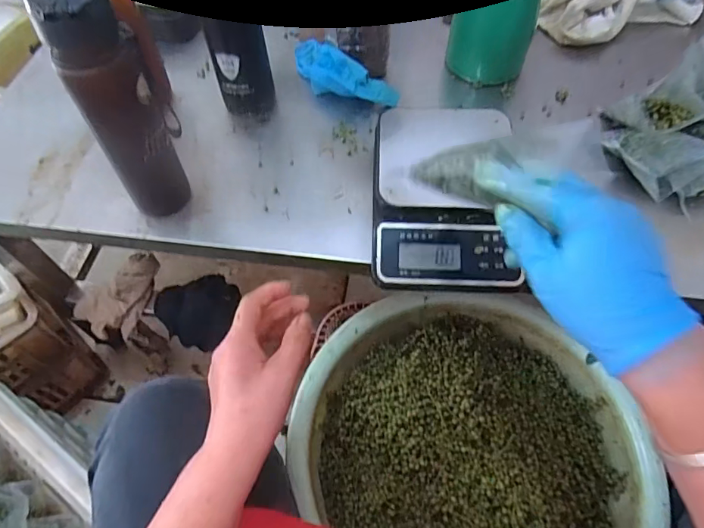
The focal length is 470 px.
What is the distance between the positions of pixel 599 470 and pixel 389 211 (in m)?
0.368

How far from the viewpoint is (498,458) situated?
1.590 feet

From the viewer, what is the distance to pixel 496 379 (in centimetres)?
53.9

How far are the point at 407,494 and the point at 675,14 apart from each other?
756 millimetres

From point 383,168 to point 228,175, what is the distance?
19.0 centimetres

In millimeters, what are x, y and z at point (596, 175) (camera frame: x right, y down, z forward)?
(274, -100, 529)

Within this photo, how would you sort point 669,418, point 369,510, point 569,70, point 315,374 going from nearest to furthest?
point 669,418
point 369,510
point 315,374
point 569,70

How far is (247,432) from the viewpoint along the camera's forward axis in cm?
31.8

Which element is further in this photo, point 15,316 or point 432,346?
point 15,316

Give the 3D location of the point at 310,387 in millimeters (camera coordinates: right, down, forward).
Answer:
(-47, 140, 533)

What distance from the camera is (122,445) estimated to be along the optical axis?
0.368m

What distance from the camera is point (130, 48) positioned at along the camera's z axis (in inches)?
15.89

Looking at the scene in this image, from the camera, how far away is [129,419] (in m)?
0.376

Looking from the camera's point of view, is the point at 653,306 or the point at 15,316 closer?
the point at 653,306

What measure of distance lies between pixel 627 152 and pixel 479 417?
33.4 cm

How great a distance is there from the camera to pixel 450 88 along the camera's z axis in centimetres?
64.6

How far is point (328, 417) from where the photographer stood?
555 millimetres

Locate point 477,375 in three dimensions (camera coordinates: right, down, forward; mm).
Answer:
(141, 126, 531)

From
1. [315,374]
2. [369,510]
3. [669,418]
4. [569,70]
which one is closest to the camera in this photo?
[669,418]

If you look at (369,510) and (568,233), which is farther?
(369,510)

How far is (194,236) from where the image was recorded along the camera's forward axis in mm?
511

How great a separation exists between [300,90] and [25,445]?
53.9cm

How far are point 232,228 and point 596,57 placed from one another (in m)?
0.559
